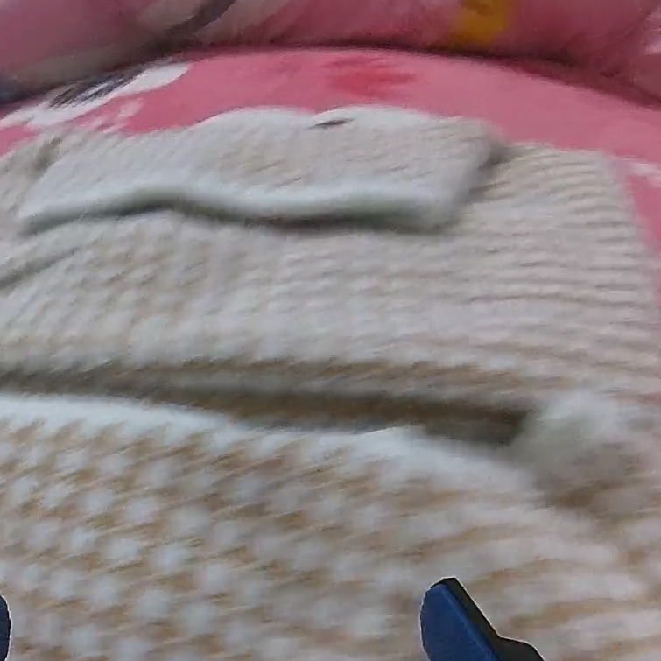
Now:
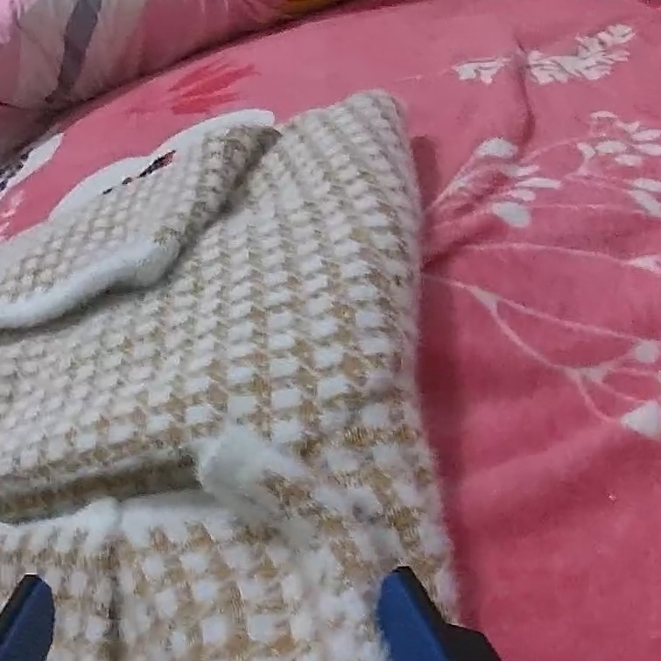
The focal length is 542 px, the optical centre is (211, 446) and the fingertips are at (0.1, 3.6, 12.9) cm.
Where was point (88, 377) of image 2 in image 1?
[361, 292]
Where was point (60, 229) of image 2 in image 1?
[272, 140]
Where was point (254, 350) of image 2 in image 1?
[578, 329]
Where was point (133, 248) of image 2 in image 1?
[422, 187]
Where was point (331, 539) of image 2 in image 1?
out of view
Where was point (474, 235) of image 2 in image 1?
out of view
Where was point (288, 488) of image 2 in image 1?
[636, 456]
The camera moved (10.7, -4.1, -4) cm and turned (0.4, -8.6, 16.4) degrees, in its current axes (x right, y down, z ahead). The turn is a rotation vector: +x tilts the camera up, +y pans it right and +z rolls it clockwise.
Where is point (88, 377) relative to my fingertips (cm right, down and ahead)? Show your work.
In image 1: (361, 292)
Lens distortion: small
Without the rotation = (361, 292) rotated by (-0.4, 8.6, -16.4) degrees = (399, 239)
Parallax in x = 399 - 88 = 311 px
Pixels from centre = 399 - 211 = 188 px
Depth = (focal length * move right - pixels from centre * move ahead) / parallax = (542 * 10.7 - 188 * (-4)) / 311 = (5799.4 - (-752)) / 311 = 6551.4 / 311 = 21.1 cm
Right of the camera: about -4.9 cm
Down from the camera: about -2.8 cm
Offset = (right, down, depth) - fingertips = (-4.9, -2.8, 21.1) - (0.1, 3.6, 12.9) = (-5.0, -6.4, 8.2) cm
Between the fingers? no
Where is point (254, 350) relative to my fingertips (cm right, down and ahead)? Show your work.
In image 1: (578, 329)
Lens distortion: too large to triangulate
Depth by eye: about 16.3 cm
Right of the camera = (x - centre x) * depth / focal length = (254 - 211) * 16.3 / 542 = 1.3 cm
Down from the camera = (y - centre y) * depth / focal length = (350 - 446) * 16.3 / 542 = -2.9 cm
Offset = (right, down, depth) - fingertips = (1.3, -2.9, 16.3) - (0.1, 3.6, 12.9) = (1.2, -6.5, 3.4) cm
Between the fingers? no
